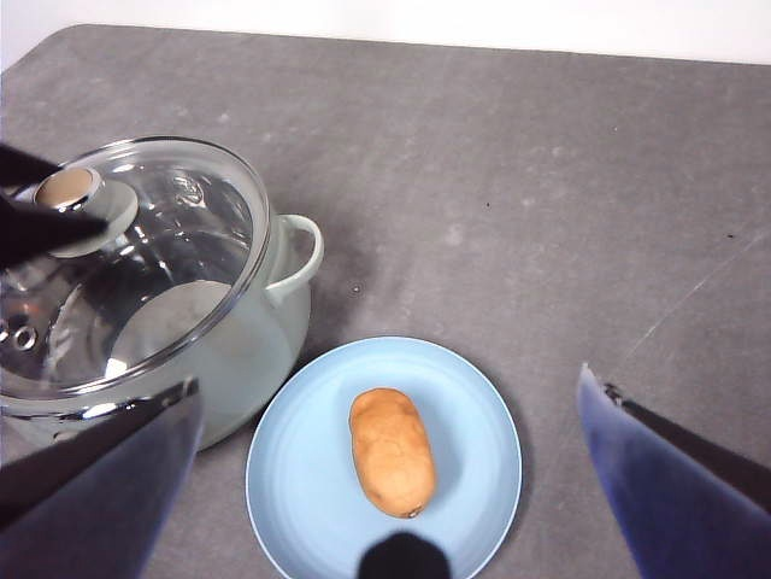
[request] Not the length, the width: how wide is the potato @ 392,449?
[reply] Probably around 5.3 centimeters.
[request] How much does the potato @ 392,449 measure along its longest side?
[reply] My estimate is 9.0 centimeters.
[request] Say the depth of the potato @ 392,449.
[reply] Estimated at 36.9 centimeters.
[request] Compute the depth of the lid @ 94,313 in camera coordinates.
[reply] It's 48.3 centimeters away.
